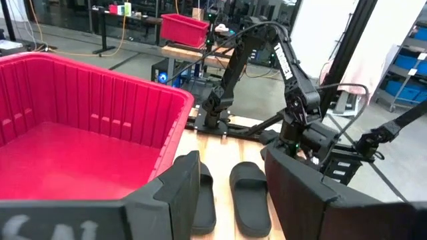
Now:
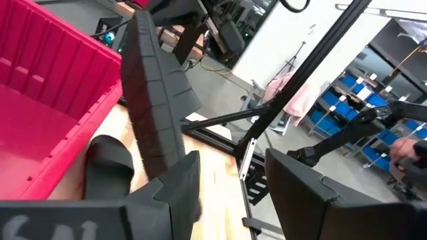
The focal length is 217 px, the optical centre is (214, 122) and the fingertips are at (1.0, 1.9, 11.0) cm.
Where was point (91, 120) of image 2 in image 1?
[172, 140]
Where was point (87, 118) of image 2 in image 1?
[169, 139]
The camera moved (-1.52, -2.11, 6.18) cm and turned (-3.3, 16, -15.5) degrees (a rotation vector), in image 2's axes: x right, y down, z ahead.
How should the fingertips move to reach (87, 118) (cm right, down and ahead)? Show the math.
Match in image 1: (169, 139)
Lens distortion: small, but the point shifts too little to triangulate reliably
Depth by eye ≈ 29.3 cm
Right of the camera ≈ -17.4 cm
Down from the camera ≈ -0.5 cm
Offset = (right, down, depth) − fingertips = (-17.4, -0.5, 29.3) − (1.0, 1.9, 11.0) = (-18.4, -2.4, 18.3) cm
Between the fingers? no
